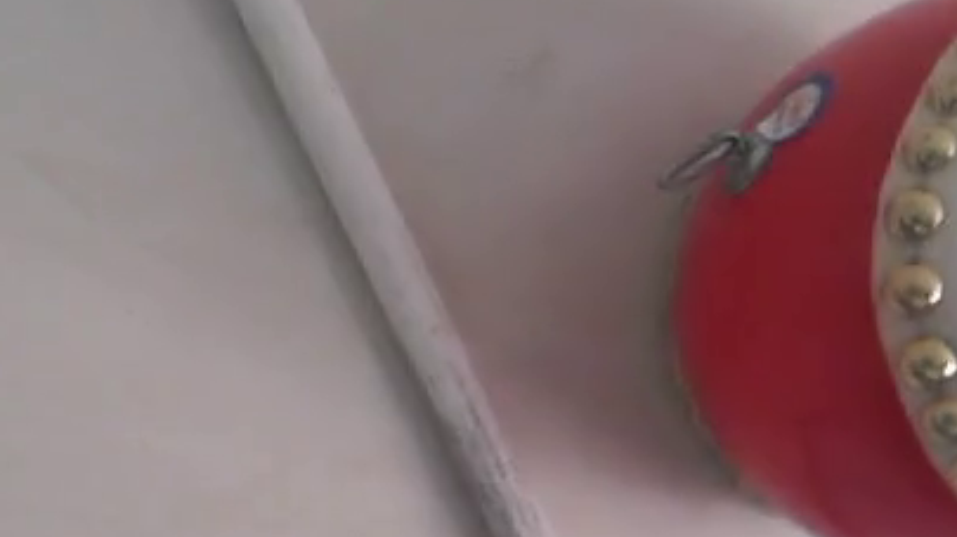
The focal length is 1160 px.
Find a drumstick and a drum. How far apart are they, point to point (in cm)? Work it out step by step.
Drumstick: at (265, 1), depth ≈ 29.0 cm
Drum: at (915, 299), depth ≈ 21.9 cm
Offset across the image ≈ 15.1 cm
Depth offset = 29.0 − 21.9 = 7.1 cm
Total distance = √(offset across the image² + depth offset²) = √(15.1² + 7.1²) = 16.7 cm
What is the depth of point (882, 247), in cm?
22.3
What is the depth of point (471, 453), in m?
0.30
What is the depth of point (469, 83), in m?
0.30
